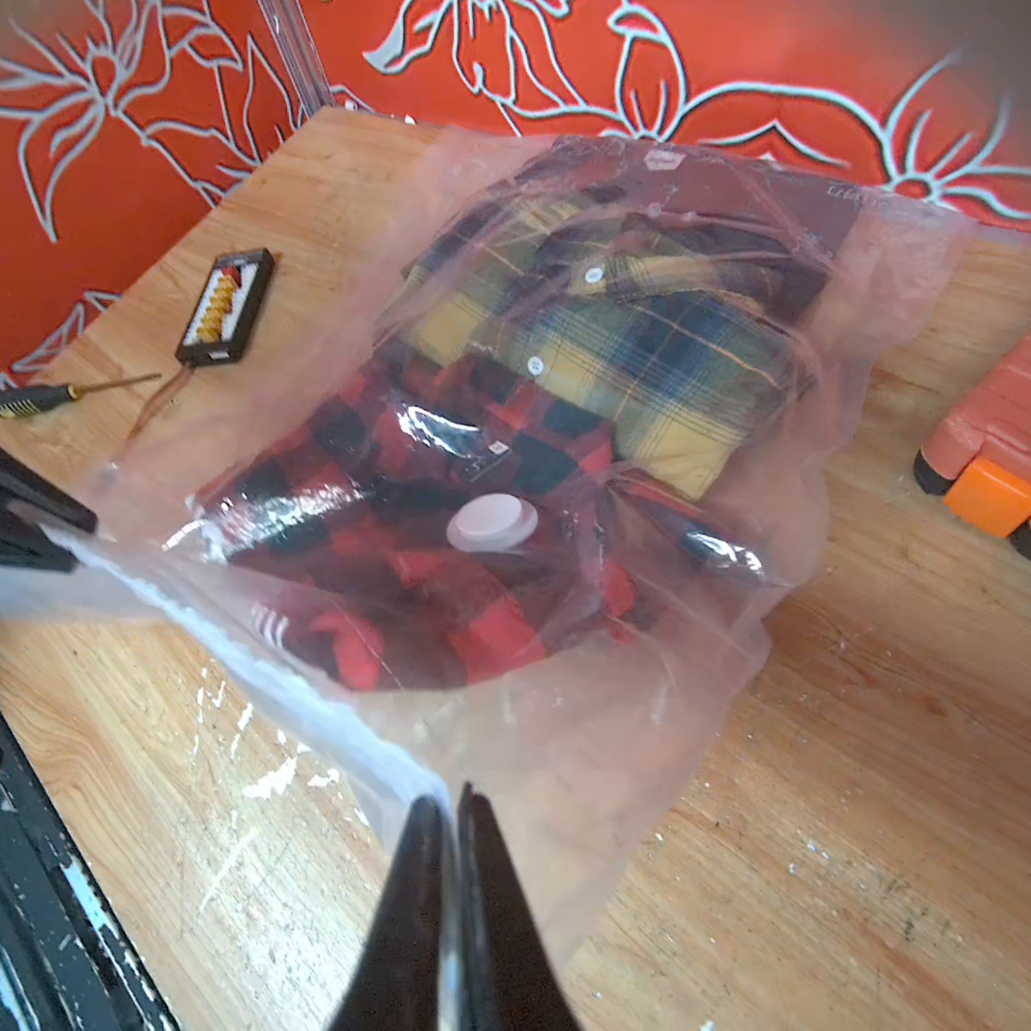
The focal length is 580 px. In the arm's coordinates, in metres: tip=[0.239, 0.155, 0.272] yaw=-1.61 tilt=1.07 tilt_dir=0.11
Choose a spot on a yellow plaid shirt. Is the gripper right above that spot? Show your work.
Yellow plaid shirt: pixel (625, 356)
Going straight down, the gripper lands at: (455, 834)
Offset right in the image ≈ 0.064 m
Offset up in the image ≈ 0.268 m
Image right, in the arm's axes = (cos(yaw), sin(yaw)) = (cos(-1.61), sin(-1.61)) = (-0.039, -0.999)
Image up, in the arm's axes = (-sin(yaw), cos(yaw)) = (0.999, -0.039)
Move = offset right × image right + offset up × image up = 0.064 × (-0.039, -0.999) + 0.268 × (0.999, -0.039) = (0.265, -0.074) m
Goal = tip + move = (0.239, 0.155) + (0.265, -0.074) = (0.504, 0.081) m
Distance to move = √(0.265² + (-0.074)²) = 0.275 m
Lined up (within 0.02 m)? 0.275 ≥ 0.02, so no
